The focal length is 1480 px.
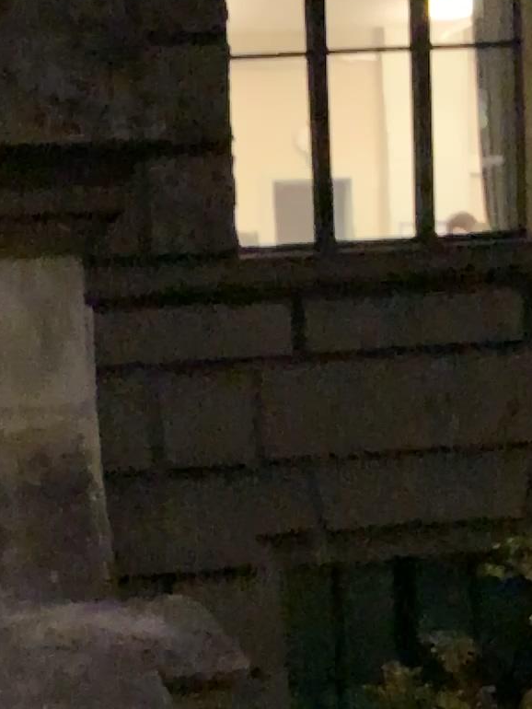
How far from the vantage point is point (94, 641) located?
1.94 metres

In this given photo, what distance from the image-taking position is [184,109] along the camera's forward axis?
9.20 feet

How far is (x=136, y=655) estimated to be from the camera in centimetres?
188

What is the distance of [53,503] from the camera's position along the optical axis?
2.68 meters

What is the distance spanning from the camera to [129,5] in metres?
2.97
